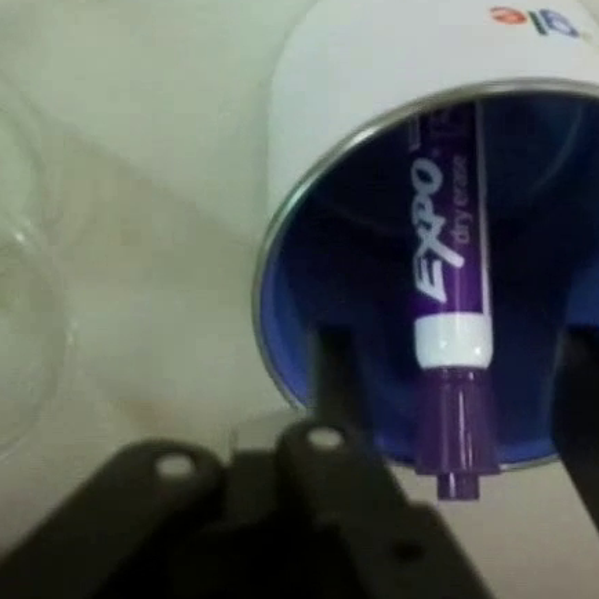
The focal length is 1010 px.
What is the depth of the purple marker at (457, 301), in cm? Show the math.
Actual size ≈ 1.7 cm
Edges: (414, 304), (489, 300)
Size in the image = sqrt((489 - 414)^2 + (304 - 300)^2) = 75 px
Distance = focal length * actual size / size in the image = 1010 * 1.7 / 75 = 22.9 cm
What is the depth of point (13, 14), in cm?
25.0
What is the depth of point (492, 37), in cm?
19.4
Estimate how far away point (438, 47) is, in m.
0.193
